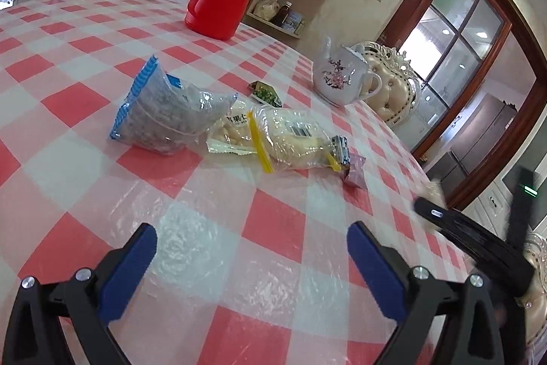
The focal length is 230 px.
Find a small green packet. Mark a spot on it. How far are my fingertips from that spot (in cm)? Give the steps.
Where the fingertips would meet: at (252, 220), depth ≈ 13.1 cm
Small green packet: at (265, 95), depth ≈ 34.5 cm
Ahead = object depth - fingertip depth = 34.5 - 13.1 = 21.4 cm
Right of the fingertips ≈ 2.0 cm
Down from the fingertips ≈ -13.3 cm
Total distance = √(ahead² + right² + down²) = √(21.4² + 2.0² + (-13.3)²) = 25.3 cm
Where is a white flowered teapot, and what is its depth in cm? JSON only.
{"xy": [342, 74], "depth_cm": 49.3}
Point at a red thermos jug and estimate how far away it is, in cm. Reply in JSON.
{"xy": [222, 0], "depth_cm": 44.7}
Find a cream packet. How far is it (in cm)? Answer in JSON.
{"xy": [229, 138], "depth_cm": 22.3}
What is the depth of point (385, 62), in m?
1.141
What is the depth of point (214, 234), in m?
0.157
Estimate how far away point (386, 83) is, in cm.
113.3
